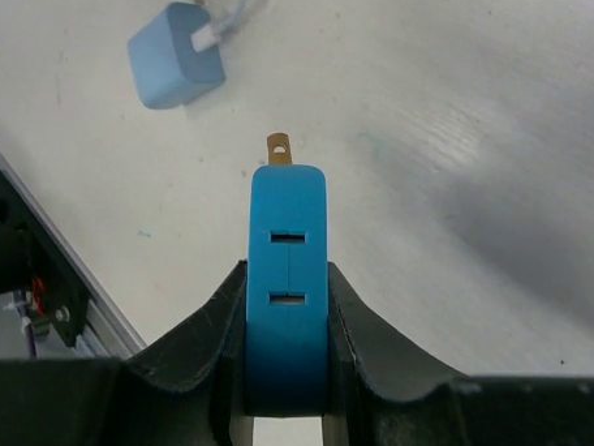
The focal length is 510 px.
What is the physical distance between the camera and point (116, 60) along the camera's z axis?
33.1cm

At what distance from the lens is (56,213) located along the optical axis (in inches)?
17.49

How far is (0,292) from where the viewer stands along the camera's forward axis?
447mm

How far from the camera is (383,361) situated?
7.8 centimetres

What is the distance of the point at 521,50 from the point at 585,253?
6.9cm

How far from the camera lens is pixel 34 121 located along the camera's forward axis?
43.9cm

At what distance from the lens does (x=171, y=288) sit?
0.339 metres

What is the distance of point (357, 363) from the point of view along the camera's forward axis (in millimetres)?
77

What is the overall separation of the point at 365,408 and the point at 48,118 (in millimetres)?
430

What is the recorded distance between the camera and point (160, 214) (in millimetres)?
330

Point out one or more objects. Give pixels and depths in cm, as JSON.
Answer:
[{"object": "flat blue plug", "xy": [287, 223], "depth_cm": 10.7}]

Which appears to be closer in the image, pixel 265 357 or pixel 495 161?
pixel 265 357

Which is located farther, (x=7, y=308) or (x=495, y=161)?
(x=7, y=308)

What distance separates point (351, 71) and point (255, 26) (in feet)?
0.200

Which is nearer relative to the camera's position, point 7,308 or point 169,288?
point 169,288

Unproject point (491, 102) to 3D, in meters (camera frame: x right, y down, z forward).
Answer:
(0.067, -0.041, 0.175)

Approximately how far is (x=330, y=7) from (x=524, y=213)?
114mm

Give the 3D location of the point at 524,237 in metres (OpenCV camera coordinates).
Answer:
(0.078, 0.005, 0.177)
